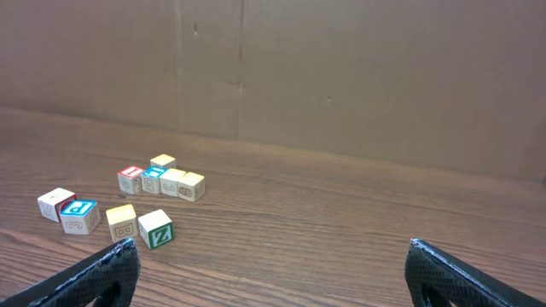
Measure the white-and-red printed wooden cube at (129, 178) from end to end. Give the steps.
True span ≈ 4.1 cm
Edges: (128, 192), (131, 166)
Span in the image = √((131 − 128)² + (192 − 166)²) = 26 px
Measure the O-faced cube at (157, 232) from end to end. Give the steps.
True span ≈ 4.1 cm
Edges: (150, 213), (162, 245)
Span in the image = √((162 − 150)² + (245 − 213)²) = 34 px
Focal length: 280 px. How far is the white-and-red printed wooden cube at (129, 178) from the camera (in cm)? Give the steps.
Depth = focal length × true span ÷ span in the image = 280 × 4.1 ÷ 26 = 44.2 cm
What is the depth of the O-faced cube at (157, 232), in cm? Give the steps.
Depth = focal length × true span ÷ span in the image = 280 × 4.1 ÷ 34 = 33.8 cm
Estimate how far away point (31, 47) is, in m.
0.66
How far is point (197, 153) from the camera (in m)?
0.57
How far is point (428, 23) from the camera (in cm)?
49.3
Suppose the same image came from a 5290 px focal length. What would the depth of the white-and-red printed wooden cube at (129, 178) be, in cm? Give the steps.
Depth = focal length × true span ÷ span in the image = 5290 × 4.1 ÷ 26 = 834.2 cm
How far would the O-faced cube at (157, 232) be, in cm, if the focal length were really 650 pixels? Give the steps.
Depth = focal length × true span ÷ span in the image = 650 × 4.1 ÷ 34 = 78.4 cm
